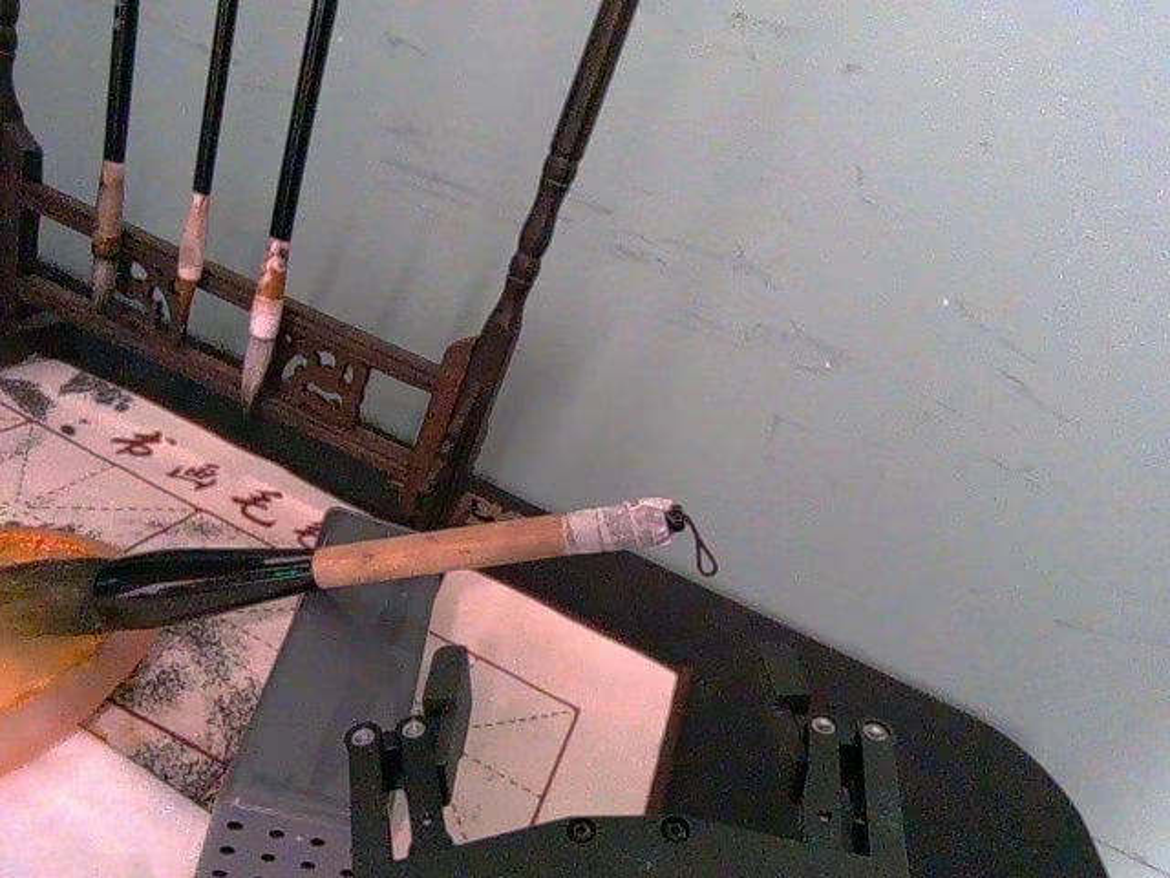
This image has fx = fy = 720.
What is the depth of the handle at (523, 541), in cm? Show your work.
Actual size ≈ 11.2 cm
Endpoints: (313, 573), (669, 519)
Size in the image = √((669 − 313)² + (573 − 519)²) = 360 px
Distance = focal length × actual size ÷ size in the image = 720 × 11.2 ÷ 360 = 22.4 cm
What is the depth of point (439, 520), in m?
0.333
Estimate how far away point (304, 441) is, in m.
0.416
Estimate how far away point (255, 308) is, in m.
0.307
